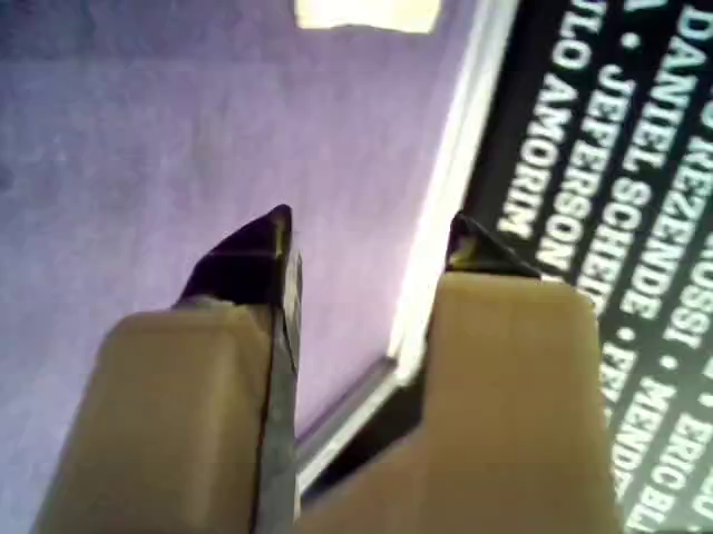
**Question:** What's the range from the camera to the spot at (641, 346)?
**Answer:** The distance from the camera to the spot at (641, 346) comes out to 20.9 inches.

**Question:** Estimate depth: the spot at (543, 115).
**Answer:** The depth of the spot at (543, 115) is 20.4 inches.

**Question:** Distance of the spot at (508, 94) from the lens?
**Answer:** The z-distance from the camera to the spot at (508, 94) is 20.8 inches.

